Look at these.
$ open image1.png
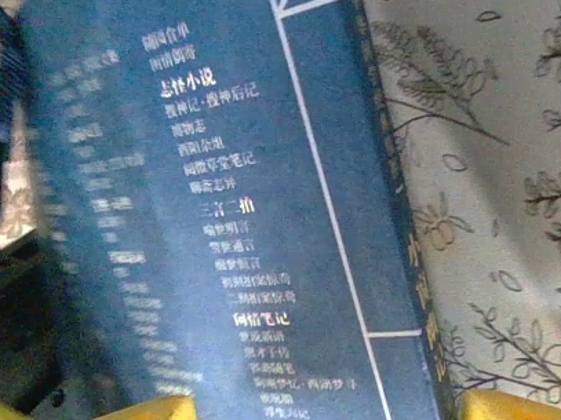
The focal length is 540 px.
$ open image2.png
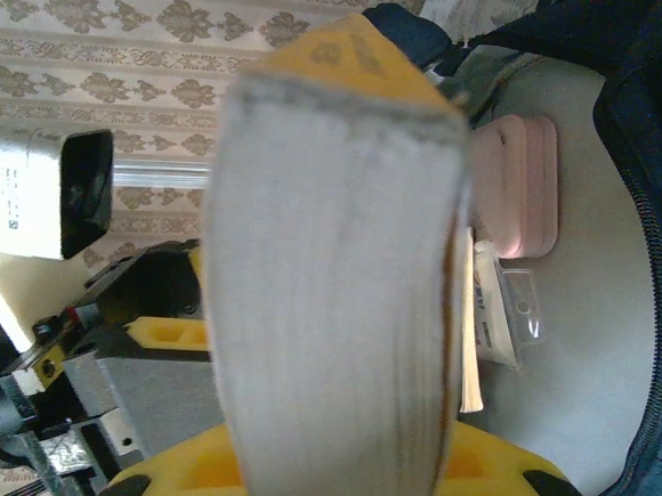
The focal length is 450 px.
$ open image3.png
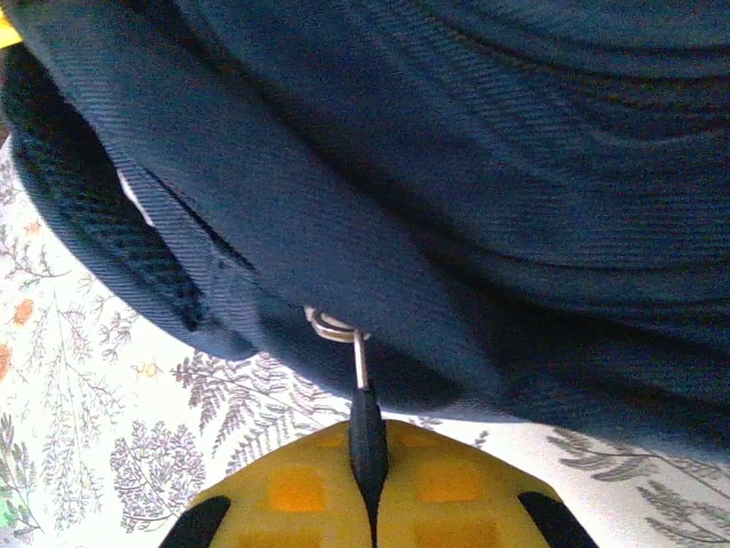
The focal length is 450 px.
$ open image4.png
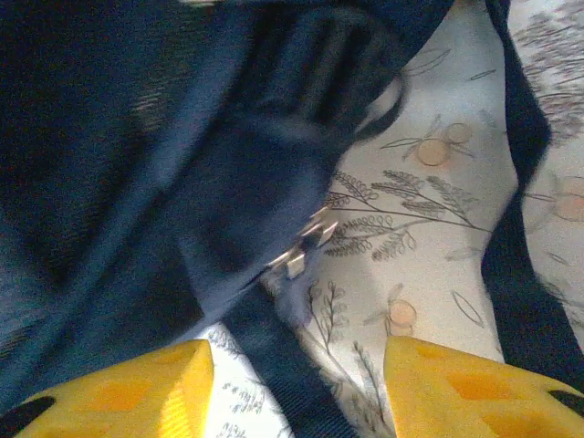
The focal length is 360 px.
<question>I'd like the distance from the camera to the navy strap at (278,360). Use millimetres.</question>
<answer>137</answer>
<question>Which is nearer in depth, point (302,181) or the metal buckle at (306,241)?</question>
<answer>point (302,181)</answer>
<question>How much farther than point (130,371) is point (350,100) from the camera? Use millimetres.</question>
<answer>49</answer>
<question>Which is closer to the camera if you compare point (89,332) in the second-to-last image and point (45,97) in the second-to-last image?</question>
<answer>point (45,97) in the second-to-last image</answer>
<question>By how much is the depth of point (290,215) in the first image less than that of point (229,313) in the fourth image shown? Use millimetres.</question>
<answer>55</answer>
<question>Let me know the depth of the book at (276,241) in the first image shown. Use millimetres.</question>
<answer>91</answer>
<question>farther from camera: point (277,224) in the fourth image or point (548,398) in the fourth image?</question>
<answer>point (277,224) in the fourth image</answer>
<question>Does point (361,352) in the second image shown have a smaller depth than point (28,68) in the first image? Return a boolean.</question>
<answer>true</answer>
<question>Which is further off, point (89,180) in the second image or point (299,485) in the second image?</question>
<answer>point (89,180) in the second image</answer>
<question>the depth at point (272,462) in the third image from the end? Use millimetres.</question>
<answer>55</answer>
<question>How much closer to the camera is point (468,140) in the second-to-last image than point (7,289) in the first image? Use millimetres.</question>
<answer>84</answer>
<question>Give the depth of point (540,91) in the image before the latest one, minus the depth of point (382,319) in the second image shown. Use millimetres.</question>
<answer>26</answer>
